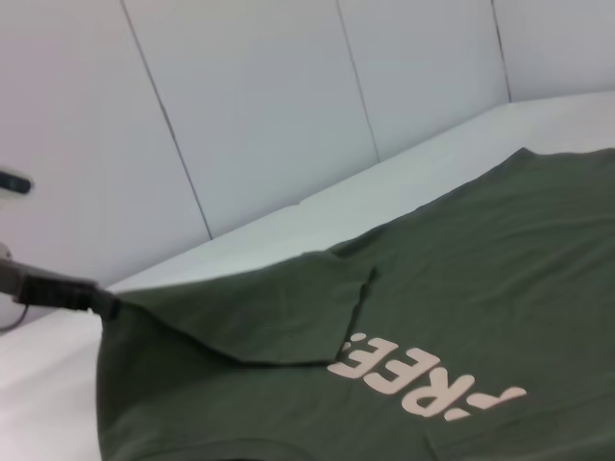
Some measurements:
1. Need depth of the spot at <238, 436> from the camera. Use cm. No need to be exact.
41 centimetres
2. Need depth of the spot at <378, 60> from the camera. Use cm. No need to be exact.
115 centimetres
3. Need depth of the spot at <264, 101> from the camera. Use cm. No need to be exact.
103 centimetres
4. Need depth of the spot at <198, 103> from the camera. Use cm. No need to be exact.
96 centimetres
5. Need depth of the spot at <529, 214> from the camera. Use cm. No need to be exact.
65 centimetres
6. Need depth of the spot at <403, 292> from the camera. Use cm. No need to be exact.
55 centimetres
